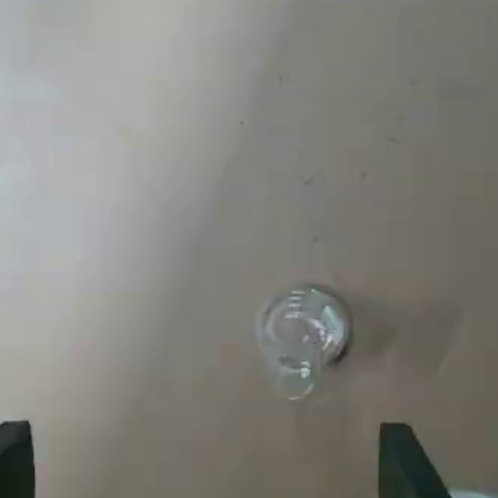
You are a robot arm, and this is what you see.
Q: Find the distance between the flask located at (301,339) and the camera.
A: 22.7 in
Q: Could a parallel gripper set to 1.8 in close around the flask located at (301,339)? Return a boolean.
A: False
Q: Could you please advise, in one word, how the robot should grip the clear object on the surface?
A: Gently
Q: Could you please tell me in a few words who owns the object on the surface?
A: The photo can't show that.
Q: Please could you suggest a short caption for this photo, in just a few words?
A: Clear glass vessel on a plain surface
